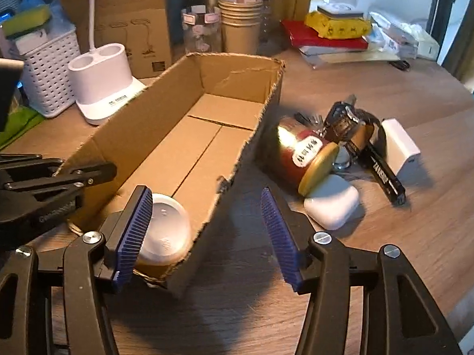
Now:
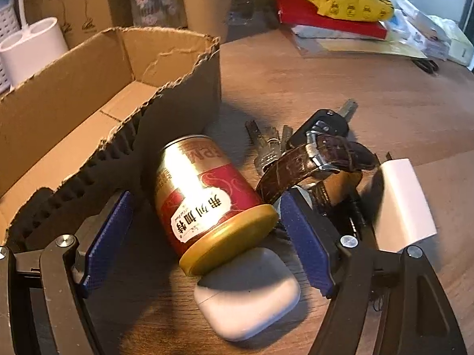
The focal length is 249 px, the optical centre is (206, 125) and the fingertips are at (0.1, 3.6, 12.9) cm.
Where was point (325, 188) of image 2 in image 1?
[353, 142]
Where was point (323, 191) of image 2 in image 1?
[352, 144]
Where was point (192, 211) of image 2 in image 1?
[304, 148]
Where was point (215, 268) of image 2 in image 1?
[313, 187]
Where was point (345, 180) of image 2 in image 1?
[365, 134]
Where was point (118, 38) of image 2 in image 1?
[196, 61]
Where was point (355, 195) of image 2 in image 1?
[370, 144]
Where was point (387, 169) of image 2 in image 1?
[386, 126]
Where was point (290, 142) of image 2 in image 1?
[326, 121]
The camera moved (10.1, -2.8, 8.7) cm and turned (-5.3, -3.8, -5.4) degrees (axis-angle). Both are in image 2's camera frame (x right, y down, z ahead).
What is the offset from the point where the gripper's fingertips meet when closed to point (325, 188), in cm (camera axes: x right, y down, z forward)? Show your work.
Match in image 1: (353, 142)
Lens distortion: significant, but it mostly cancels in the depth
With the camera's turn undone = (353, 142) rotated by (5.3, 3.8, 5.4) degrees = (374, 134)
Parallax in y = 134 - 188 = -54 px
Pixels from centre = 134 - 125 = 9 px
Depth = (focal length * move down - pixels from centre * move ahead) / parallax = (249 * (-2.8) - 9 * 8.7) / (-54) = (-697.2 - 78.3) / (-54) = -775.5 / (-54) = 14.4 cm
Right of the camera ≈ 7.8 cm
Down from the camera ≈ 4.1 cm
From the fingertips = (right, down, depth) - fingertips = (7.8, 4.1, 14.4) - (0.1, 3.6, 12.9) = (7.7, 0.5, 1.5) cm
Would closing now pinch that exact spot? no
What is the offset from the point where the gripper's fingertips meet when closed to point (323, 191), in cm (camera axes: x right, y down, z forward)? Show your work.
Match in image 1: (352, 144)
Lens distortion: significant, but it mostly cancels in the depth
With the camera's turn undone = (352, 144) rotated by (5.3, 3.8, 5.4) degrees = (373, 136)
Parallax in y = 136 - 191 = -55 px
Pixels from centre = 136 - 125 = 11 px
Depth = (focal length * move down - pixels from centre * move ahead) / parallax = (249 * (-2.8) - 11 * 8.7) / (-55) = (-697.2 - 95.7) / (-55) = -792.9 / (-55) = 14.4 cm
Right of the camera ≈ 7.6 cm
Down from the camera ≈ 4.3 cm
From the fingertips = (right, down, depth) - fingertips = (7.6, 4.3, 14.4) - (0.1, 3.6, 12.9) = (7.5, 0.7, 1.5) cm
Would closing now pinch that exact spot? no
